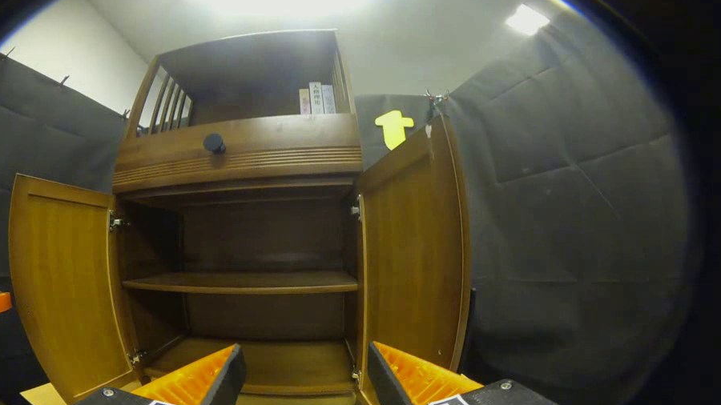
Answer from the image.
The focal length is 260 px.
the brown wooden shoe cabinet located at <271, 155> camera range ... 44 cm
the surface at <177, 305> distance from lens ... 56 cm
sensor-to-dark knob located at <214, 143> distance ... 38 cm
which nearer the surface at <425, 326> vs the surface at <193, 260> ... the surface at <425, 326>
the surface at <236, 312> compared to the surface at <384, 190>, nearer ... the surface at <384, 190>
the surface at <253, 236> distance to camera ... 69 cm
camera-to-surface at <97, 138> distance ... 71 cm
